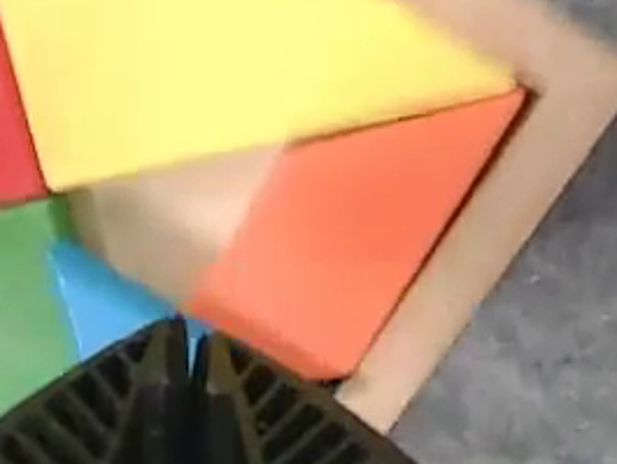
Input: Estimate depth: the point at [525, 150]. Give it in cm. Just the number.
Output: 14.9
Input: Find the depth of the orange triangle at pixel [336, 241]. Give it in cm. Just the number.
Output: 15.3
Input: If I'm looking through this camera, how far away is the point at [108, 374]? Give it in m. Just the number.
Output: 0.117
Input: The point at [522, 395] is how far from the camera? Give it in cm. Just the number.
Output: 16.8
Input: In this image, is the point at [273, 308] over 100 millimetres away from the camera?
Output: Yes.
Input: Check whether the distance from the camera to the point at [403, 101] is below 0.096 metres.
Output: No.
